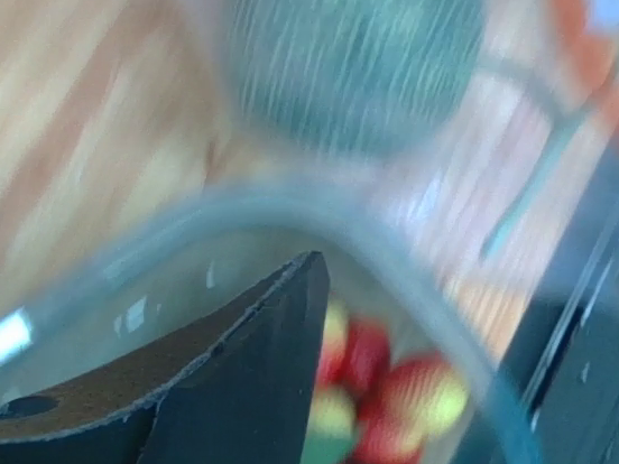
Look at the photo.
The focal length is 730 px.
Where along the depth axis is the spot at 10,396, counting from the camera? approx. 373 millimeters
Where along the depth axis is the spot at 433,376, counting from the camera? approx. 327 millimeters
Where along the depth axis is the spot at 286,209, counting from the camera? approx. 312 millimeters
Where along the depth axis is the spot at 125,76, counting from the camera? approx. 368 millimeters
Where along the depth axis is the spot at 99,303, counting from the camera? approx. 376 millimeters
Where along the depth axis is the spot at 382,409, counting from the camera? approx. 338 millimeters
